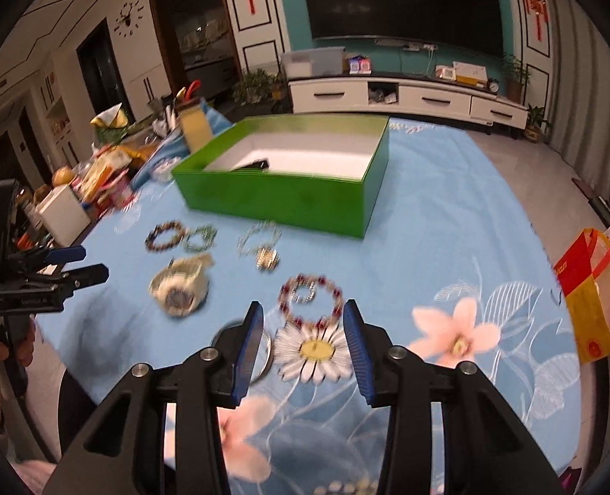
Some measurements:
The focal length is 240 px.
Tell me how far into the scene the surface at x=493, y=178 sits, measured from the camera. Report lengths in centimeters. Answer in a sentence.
Judging by eye, the surface at x=493, y=178 is 30.7 centimeters from the camera.
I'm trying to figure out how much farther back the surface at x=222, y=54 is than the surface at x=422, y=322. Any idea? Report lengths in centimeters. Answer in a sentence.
With the surface at x=422, y=322 set to zero depth, the surface at x=222, y=54 sits at 271.1 centimeters.
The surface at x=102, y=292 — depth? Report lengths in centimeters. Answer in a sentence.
The distance from the camera to the surface at x=102, y=292 is 25.4 centimeters.
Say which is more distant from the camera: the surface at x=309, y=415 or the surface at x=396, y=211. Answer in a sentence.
Comparing the surface at x=396, y=211 and the surface at x=309, y=415, the more distant object is the surface at x=396, y=211.
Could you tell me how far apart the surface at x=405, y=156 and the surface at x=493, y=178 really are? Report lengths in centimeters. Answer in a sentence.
As the crow flies, the surface at x=405, y=156 to the surface at x=493, y=178 is 16.4 centimeters.
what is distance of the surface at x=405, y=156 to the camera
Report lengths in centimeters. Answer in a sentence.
The z-distance from the camera to the surface at x=405, y=156 is 37.6 centimeters.
